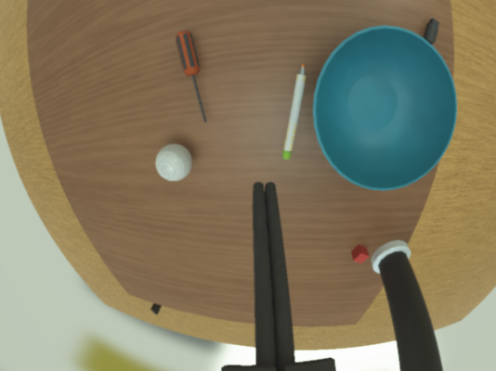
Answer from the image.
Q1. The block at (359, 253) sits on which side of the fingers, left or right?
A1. right

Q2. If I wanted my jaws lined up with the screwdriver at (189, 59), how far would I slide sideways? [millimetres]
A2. left 85 millimetres

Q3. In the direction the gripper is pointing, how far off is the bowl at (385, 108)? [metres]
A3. 0.159 metres

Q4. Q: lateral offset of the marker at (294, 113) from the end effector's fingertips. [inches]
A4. right 2.1 inches

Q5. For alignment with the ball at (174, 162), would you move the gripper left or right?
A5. left

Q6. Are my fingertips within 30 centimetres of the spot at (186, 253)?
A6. no

